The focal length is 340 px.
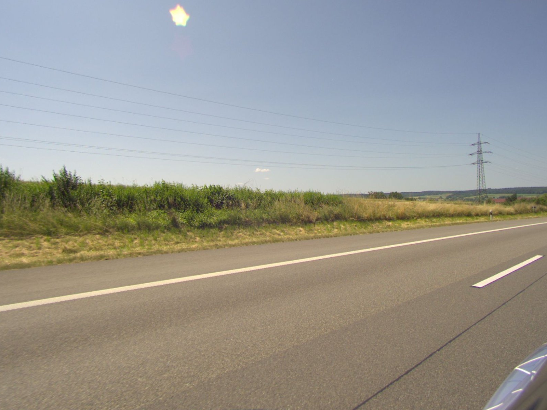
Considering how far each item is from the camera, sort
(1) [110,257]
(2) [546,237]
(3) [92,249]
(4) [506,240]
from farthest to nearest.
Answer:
(2) [546,237], (4) [506,240], (3) [92,249], (1) [110,257]

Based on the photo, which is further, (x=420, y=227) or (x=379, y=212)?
(x=379, y=212)

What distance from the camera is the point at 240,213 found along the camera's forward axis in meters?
17.6

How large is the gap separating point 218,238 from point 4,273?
812cm

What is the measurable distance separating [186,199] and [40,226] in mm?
6426

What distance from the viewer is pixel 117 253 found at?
31.7ft

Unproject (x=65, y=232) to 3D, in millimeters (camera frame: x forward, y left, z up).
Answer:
(11353, 7199, -901)

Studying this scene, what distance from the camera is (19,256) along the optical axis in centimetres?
940

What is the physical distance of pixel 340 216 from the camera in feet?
73.8

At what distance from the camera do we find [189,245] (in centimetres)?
1173

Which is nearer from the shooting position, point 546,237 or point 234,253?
point 234,253

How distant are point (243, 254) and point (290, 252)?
4.92 ft

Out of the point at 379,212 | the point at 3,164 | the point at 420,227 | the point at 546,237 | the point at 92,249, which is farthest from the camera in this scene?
the point at 379,212

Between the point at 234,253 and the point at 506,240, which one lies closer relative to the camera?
the point at 234,253

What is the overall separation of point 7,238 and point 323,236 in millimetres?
12089

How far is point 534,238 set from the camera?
51.8 feet

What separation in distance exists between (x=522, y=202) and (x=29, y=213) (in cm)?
6509

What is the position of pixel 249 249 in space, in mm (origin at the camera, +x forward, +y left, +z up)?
(11142, 818, -1417)

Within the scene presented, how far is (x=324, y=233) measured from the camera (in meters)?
16.9

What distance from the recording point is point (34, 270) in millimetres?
7513

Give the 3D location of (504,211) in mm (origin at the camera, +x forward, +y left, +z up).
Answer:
(46695, -30377, -813)

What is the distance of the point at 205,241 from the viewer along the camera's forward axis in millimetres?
13808

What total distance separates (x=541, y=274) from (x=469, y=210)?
112ft
